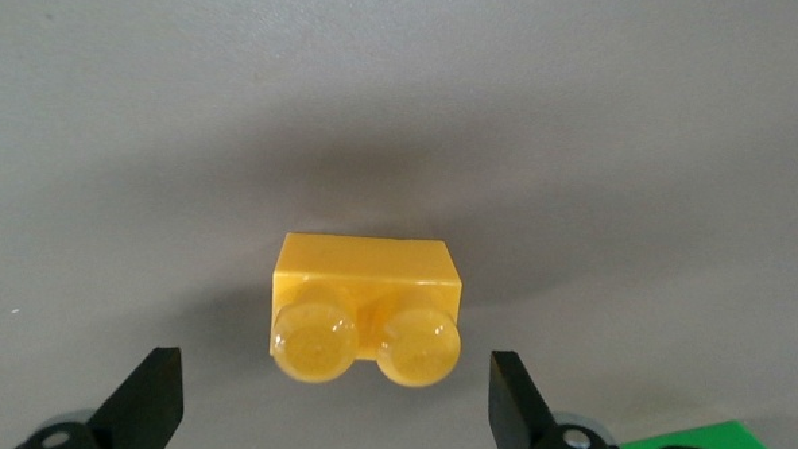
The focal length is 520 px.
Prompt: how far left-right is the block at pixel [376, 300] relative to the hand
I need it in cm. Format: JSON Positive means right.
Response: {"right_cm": 1.2}

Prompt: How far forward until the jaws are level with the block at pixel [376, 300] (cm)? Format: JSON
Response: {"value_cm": 0.7}

